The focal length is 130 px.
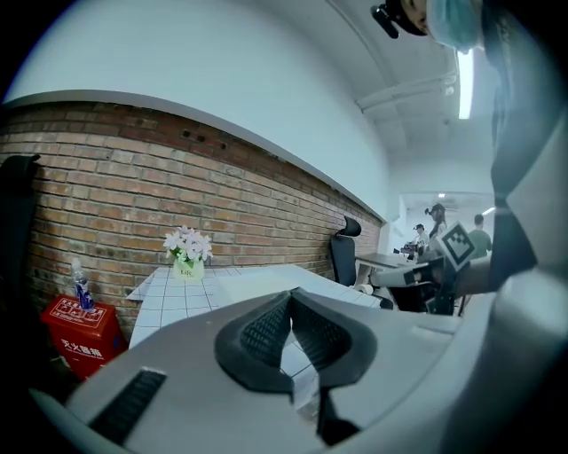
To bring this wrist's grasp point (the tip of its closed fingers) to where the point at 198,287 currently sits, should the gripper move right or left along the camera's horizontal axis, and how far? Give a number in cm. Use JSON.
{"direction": "left", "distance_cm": 32.9}

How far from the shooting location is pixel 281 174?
850mm

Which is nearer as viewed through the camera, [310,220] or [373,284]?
[373,284]

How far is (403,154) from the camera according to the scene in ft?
7.290

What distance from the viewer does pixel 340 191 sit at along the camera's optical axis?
1210 millimetres

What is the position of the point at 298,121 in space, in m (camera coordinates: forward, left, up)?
(0.729, -0.079, 0.672)

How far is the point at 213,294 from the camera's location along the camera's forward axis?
0.401 m

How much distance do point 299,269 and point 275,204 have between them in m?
0.450

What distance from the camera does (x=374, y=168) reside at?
1699 millimetres

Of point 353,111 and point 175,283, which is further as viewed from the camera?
point 353,111

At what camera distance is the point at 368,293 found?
105.5cm

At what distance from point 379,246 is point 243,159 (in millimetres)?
2970

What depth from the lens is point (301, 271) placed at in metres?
0.811

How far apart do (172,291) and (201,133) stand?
709 mm

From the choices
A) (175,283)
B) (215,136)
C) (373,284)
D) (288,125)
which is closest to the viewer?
(373,284)

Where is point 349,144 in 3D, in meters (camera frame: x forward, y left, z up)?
(1.158, -0.633, 0.826)

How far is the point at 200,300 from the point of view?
1.151ft

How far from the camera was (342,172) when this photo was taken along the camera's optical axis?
42.32 inches

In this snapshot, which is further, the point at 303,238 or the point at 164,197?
the point at 303,238

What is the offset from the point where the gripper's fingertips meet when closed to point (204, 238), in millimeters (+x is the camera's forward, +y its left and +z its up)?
(366, 326, 6)

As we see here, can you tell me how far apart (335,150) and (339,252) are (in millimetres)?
881

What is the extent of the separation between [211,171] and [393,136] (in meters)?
3.307

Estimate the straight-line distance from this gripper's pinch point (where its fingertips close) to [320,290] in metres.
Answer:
0.540

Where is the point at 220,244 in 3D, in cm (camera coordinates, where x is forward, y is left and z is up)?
(64.8, 33.8, -9.1)

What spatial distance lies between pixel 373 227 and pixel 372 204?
0.722m

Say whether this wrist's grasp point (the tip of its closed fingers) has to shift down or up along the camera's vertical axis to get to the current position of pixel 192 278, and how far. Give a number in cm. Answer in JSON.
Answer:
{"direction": "down", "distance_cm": 15.1}

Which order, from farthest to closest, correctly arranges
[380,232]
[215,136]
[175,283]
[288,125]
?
[380,232], [288,125], [215,136], [175,283]
